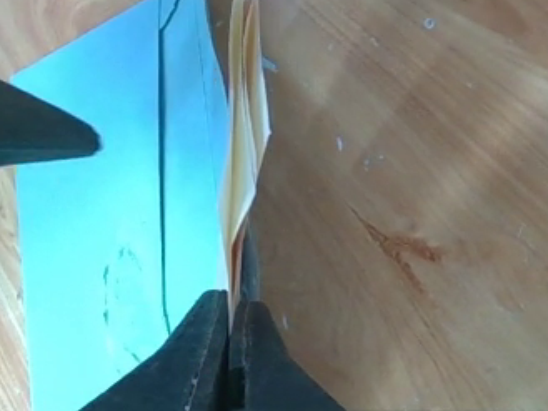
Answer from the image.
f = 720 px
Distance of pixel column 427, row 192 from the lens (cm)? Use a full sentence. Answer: In this image, the depth of pixel column 427, row 192 is roughly 18.7 cm.
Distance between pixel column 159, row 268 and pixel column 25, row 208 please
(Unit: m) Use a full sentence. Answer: The 3D distance between pixel column 159, row 268 and pixel column 25, row 208 comes to 0.086 m.
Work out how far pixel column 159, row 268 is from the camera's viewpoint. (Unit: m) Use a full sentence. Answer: Pixel column 159, row 268 sits 0.245 m from the camera.
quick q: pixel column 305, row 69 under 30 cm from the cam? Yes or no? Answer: Yes.
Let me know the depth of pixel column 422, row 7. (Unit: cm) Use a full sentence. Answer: Measured from the camera, pixel column 422, row 7 is 19.2 cm away.
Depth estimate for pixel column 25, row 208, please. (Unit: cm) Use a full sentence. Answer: The depth of pixel column 25, row 208 is 29.7 cm.
